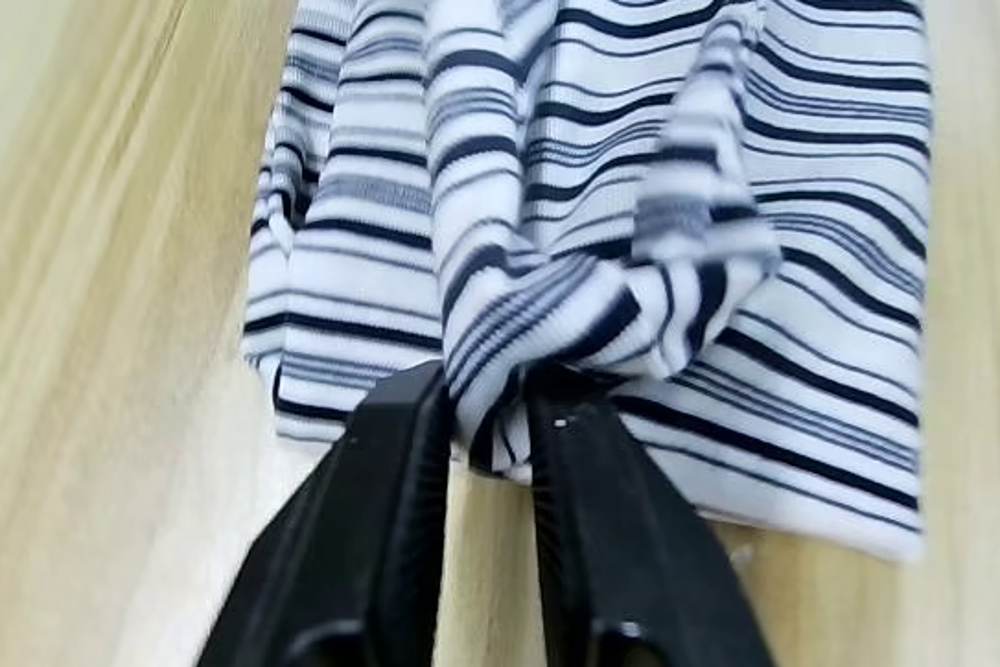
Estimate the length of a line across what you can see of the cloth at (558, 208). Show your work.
Real size ≈ 15.6 cm
Opposite edges: (257, 202), (926, 217)
Size in pixels = √((926 - 257)² + (217 - 202)²) = 669 px
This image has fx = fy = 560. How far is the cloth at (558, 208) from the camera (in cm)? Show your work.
Depth = focal length × real size / size in pixels = 560 × 15.6 / 669 = 13.1 cm
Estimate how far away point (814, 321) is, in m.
0.12
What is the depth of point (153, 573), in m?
0.12
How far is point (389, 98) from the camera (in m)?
0.13
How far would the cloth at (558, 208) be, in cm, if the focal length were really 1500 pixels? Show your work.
Depth = focal length × real size / size in pixels = 1500 × 15.6 / 669 = 35.0 cm
